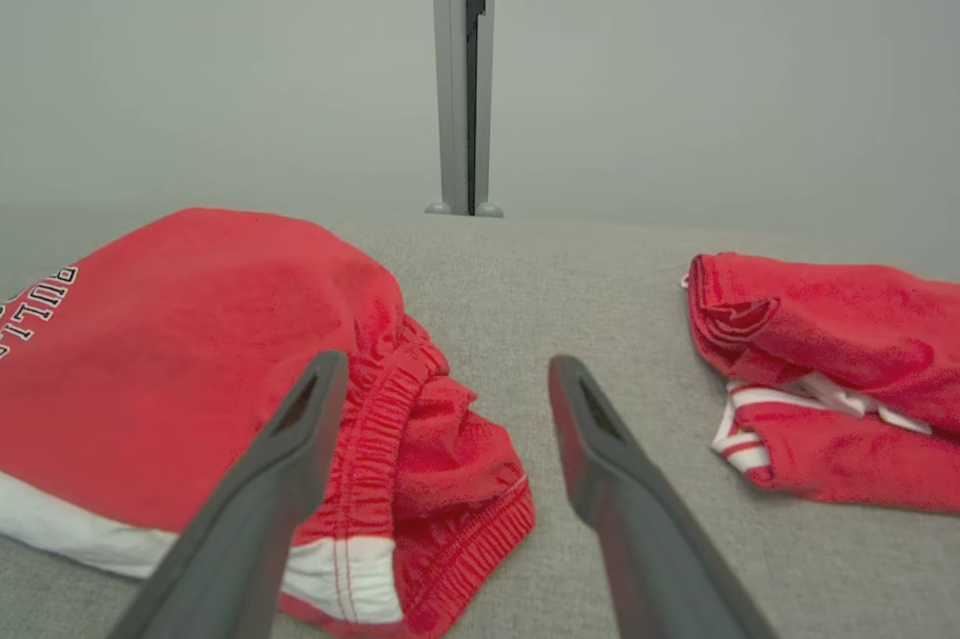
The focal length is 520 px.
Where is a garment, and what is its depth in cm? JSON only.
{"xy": [64, 425], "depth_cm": 19.7}
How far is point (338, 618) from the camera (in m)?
0.144
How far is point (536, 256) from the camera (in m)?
0.356
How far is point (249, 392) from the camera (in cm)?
18.3
